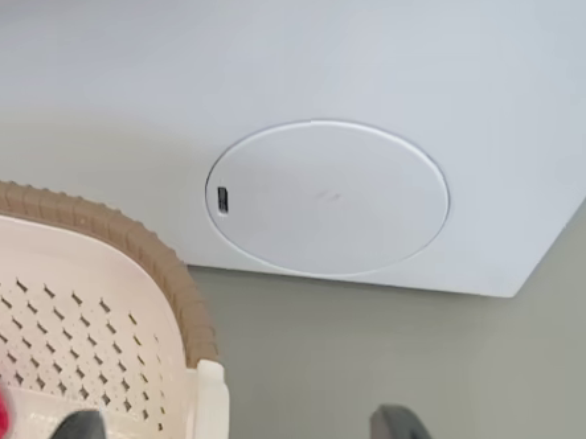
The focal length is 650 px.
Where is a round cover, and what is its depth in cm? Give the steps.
Position in the image: (326, 197)
Edges: (207, 199), (450, 199)
Apparent size = 450 - 207 = 243 px
True size ~ 10.4 cm
Distance from the camera = focal length * true size / apparent size = 650 * 10.4 / 243 = 27.8 cm
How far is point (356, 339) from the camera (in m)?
0.355
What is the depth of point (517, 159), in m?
0.240
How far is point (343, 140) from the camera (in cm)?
24.4
